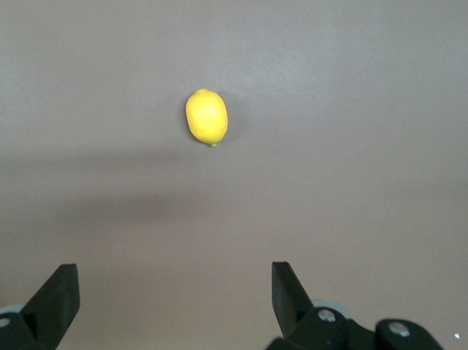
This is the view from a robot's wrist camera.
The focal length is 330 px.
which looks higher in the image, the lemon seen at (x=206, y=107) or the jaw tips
the lemon seen at (x=206, y=107)
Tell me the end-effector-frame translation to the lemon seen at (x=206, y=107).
0.026 metres right, then 0.081 metres up, then 0.329 metres forward
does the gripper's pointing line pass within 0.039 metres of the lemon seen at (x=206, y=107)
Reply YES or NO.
NO
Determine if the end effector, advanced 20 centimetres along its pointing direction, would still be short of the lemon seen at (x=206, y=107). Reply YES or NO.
YES
